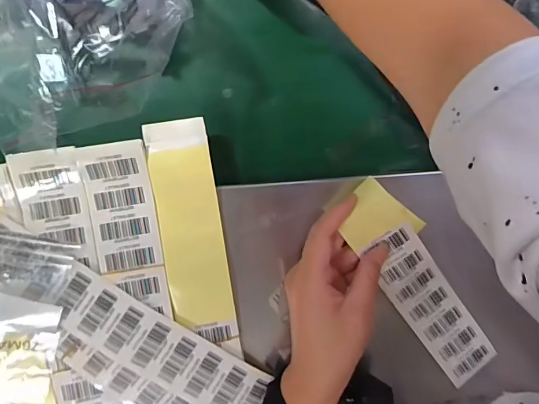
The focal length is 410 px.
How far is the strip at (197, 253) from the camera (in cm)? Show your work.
Endpoints: (173, 120), (211, 342)
True size: about 19.1 cm
Apparent size = sqrt((211 - 173)^2 + (342 - 120)^2) = 225 px
Distance = focal length * true size / apparent size = 410 * 19.1 / 225 = 34.8 cm
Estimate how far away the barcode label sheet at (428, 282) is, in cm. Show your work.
Endpoints: (354, 188), (484, 366)
True size: about 19.6 cm
Apparent size = sqrt((484 - 354)^2 + (366 - 188)^2) = 220 px
Distance = focal length * true size / apparent size = 410 * 19.6 / 220 = 36.5 cm
